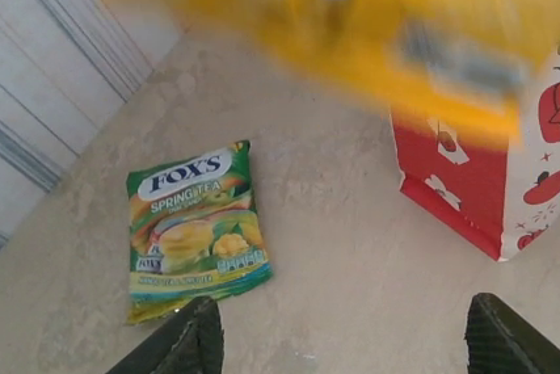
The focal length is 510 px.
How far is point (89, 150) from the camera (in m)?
0.596
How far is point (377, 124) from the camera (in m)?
0.527
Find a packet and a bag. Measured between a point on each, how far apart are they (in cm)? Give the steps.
Packet: pixel (197, 238), depth ~ 46.1 cm
Bag: pixel (496, 197), depth ~ 34.7 cm
Difference in the image plane ~ 23.9 cm
Depth difference = 46.1 - 34.7 = 11.4 cm
Distance = sqrt(difference in the image plane**2 + depth difference**2) = sqrt(23.9**2 + 11.4**2) = 26.5 cm
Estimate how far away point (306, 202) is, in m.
0.490
